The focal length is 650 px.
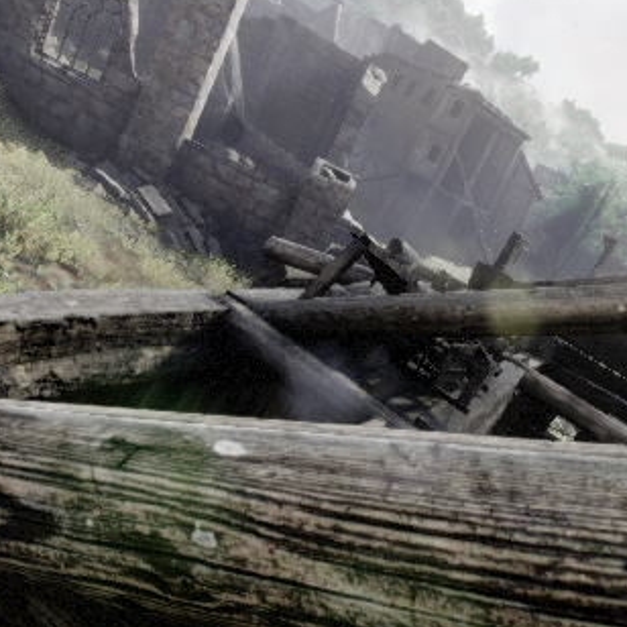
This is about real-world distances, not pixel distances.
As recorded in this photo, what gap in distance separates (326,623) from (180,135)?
1859 cm

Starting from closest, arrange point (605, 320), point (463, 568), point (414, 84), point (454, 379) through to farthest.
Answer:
1. point (463, 568)
2. point (605, 320)
3. point (454, 379)
4. point (414, 84)

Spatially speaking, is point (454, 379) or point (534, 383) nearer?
point (454, 379)

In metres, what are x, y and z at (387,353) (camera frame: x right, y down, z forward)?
(0.96, 0.50, 8.06)

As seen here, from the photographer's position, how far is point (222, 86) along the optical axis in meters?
31.6

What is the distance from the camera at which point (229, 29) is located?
18.1 m

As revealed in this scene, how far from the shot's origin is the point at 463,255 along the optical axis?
42.5 m

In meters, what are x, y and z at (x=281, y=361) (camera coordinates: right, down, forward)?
(-0.26, 0.47, 6.39)

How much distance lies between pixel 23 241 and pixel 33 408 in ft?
41.4

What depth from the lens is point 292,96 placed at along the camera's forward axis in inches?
1446

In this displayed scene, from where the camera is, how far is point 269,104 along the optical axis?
1454 inches

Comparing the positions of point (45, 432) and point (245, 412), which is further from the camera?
point (245, 412)

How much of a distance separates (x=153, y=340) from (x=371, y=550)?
5.32m

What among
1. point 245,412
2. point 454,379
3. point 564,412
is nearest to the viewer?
point 454,379

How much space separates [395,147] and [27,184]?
28010 mm

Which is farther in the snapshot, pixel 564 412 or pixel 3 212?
pixel 3 212

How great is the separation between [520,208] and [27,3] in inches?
1374

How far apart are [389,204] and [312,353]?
37196 mm

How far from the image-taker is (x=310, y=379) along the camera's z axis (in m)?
6.26

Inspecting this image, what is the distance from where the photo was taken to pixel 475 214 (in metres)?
41.5

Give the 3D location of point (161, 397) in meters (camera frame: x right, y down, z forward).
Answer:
(-1.47, 0.87, 6.97)

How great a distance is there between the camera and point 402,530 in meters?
0.94

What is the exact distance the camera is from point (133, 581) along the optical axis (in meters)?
1.25
